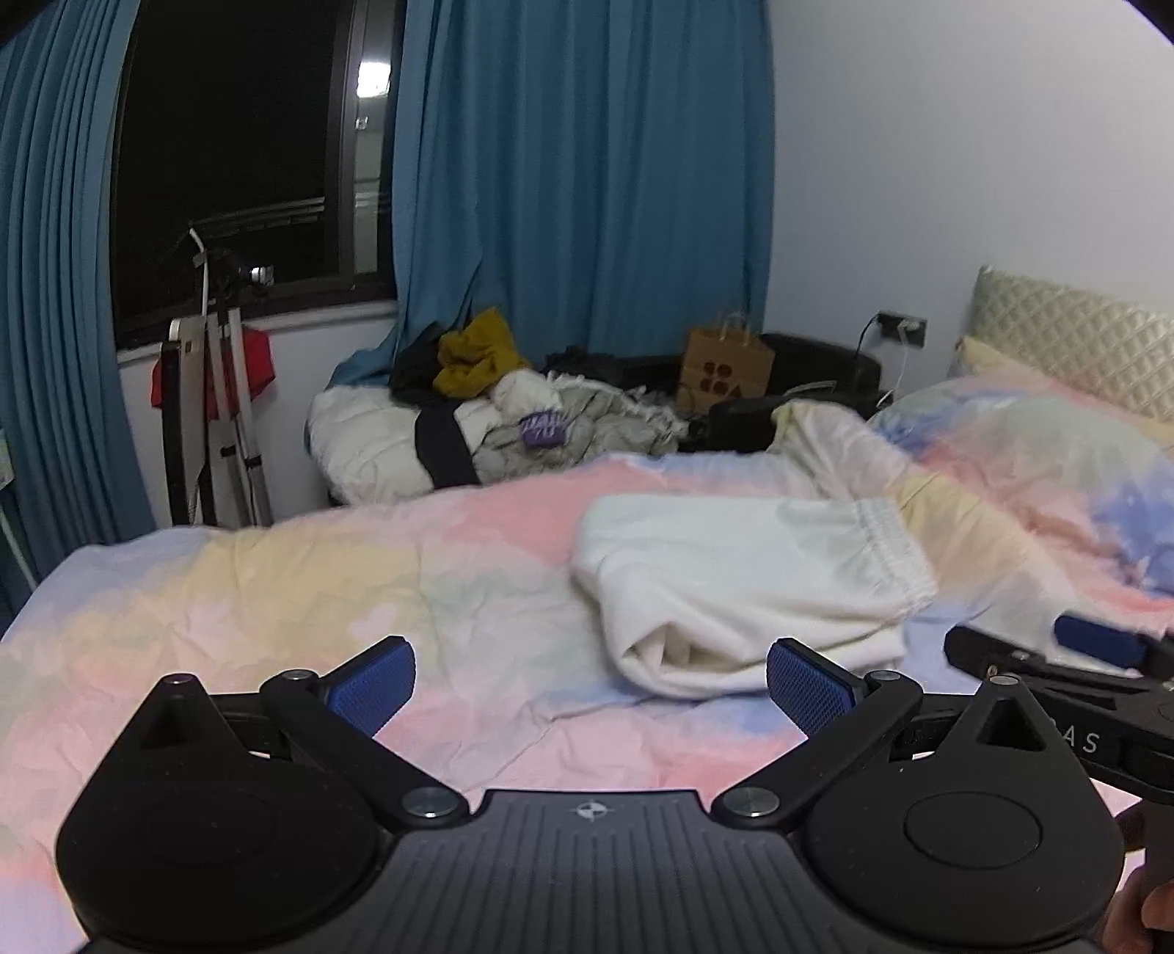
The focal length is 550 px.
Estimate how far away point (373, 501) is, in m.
1.181
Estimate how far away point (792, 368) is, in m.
1.792
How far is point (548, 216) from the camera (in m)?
1.683
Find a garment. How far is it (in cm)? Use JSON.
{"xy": [698, 584], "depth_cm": 49.1}
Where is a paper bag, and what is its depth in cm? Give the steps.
Position in the image: (727, 362)
Opposite edges: (682, 363), (769, 377)
Size in the image = √((769 − 682)² + (377 − 363)²) = 88 px
Real size ≈ 30.9 cm
Depth = focal length × real size / size in the image = 550 × 30.9 / 88 = 193.1 cm
